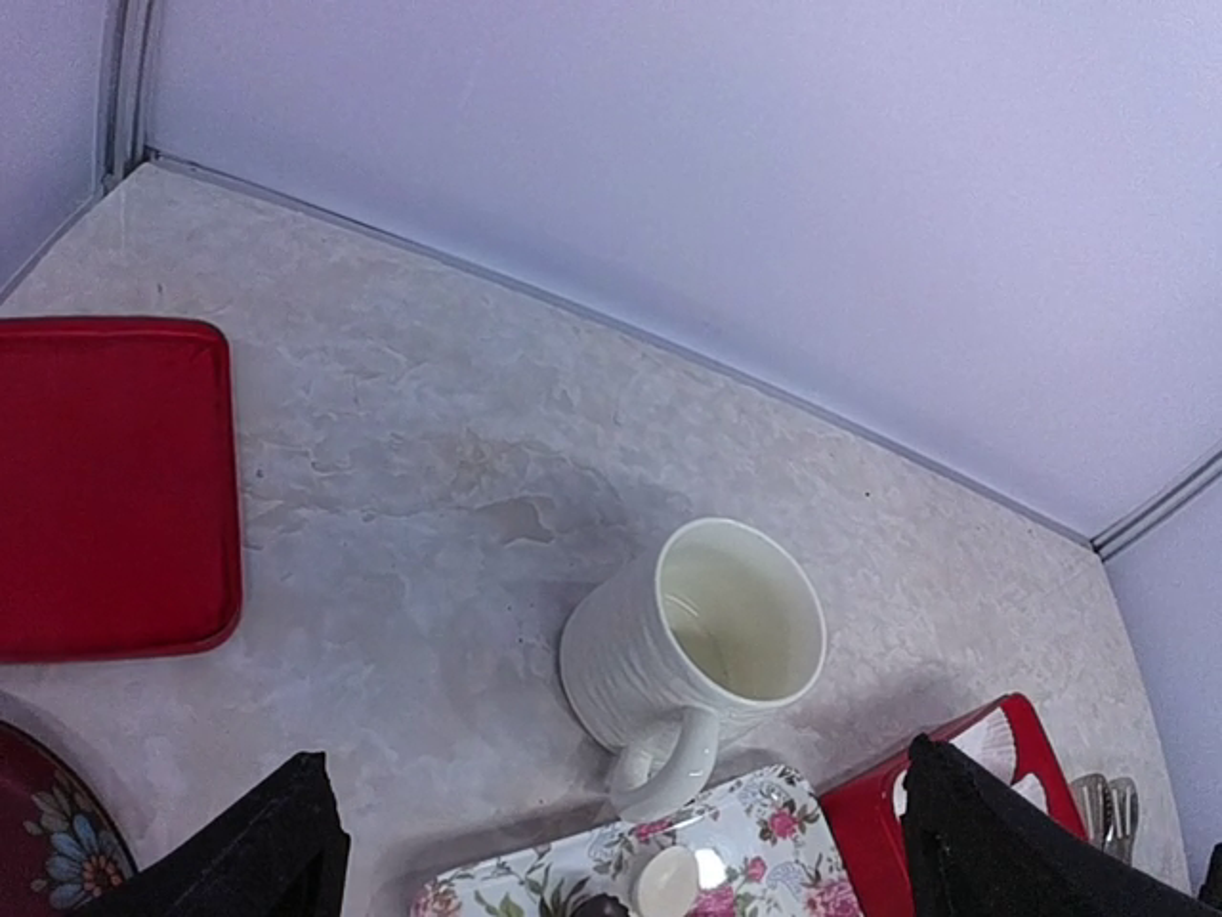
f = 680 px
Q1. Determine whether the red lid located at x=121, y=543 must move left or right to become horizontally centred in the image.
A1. Right.

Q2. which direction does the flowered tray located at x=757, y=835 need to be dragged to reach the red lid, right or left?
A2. Left.

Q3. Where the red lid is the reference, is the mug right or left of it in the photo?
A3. Right.

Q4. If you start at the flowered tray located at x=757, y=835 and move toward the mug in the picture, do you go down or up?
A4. Up.

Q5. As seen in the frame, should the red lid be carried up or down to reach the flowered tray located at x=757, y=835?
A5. Down.

